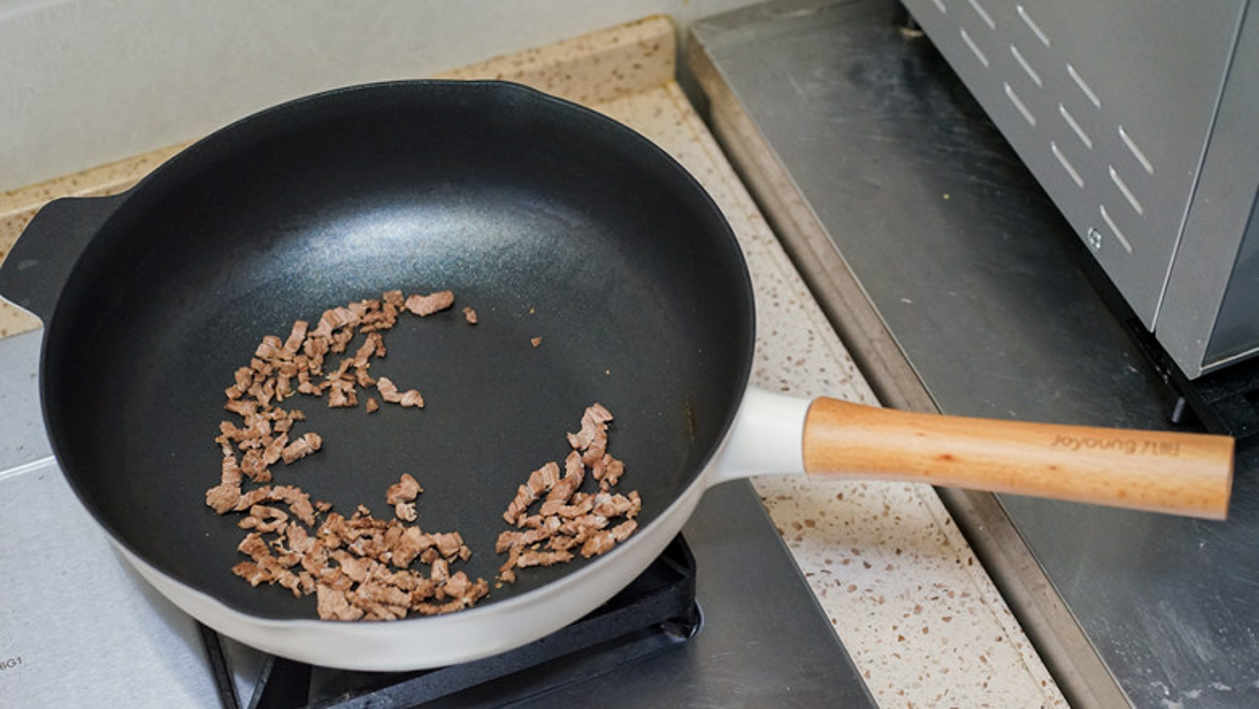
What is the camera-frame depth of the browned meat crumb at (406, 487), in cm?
72.9
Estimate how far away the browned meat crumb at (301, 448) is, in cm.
75.0
